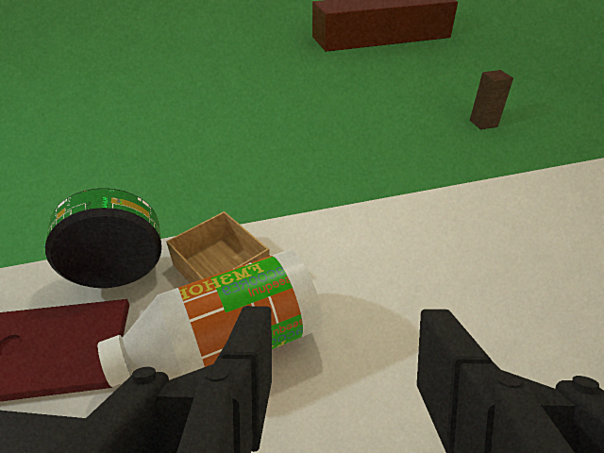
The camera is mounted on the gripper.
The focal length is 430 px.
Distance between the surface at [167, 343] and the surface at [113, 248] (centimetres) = 11.4
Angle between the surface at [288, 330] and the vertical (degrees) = 6
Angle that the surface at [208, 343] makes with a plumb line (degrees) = 34
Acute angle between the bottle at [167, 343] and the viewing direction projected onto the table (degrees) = 65
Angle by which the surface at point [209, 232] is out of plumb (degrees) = 0
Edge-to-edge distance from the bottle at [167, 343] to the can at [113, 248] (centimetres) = 5.7
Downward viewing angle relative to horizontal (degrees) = 42
